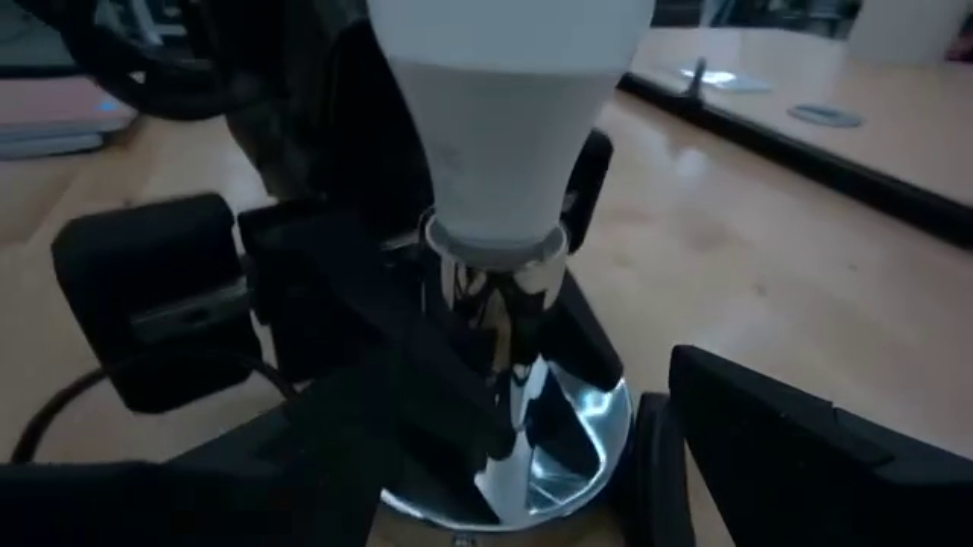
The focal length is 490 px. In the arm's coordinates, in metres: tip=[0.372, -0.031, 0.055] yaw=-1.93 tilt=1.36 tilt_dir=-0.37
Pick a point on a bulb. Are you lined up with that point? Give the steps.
Bulb: at (528, 82)
Where the gripper would land, going straight down: (520, 490)
Offset right in the picture: about -0.007 m
Offset up in the picture: about -0.005 m (measured in the arm's xy plane; from this camera angle, the point appears above the landing spot)
Picture right, in the arm's axes = (cos(yaw), sin(yaw)) = (cos(-1.93), sin(-1.93)) = (-0.352, -0.936)
Picture up, in the arm's axes = (-sin(yaw), cos(yaw)) = (0.936, -0.352)
Move = offset right * picture right + offset up * picture up = -0.007 * (-0.352, -0.936) + (-0.005) * (0.936, -0.352) = (-0.002, 0.008) m
Goal = tip + move = (0.372, -0.031) + (-0.002, 0.008) = (0.370, -0.023) m
Length of the move = sqrt((-0.002)^2 + 0.008^2) = 0.008 m
Lined up (within 0.02 m)? 0.008 < 0.02, so yes
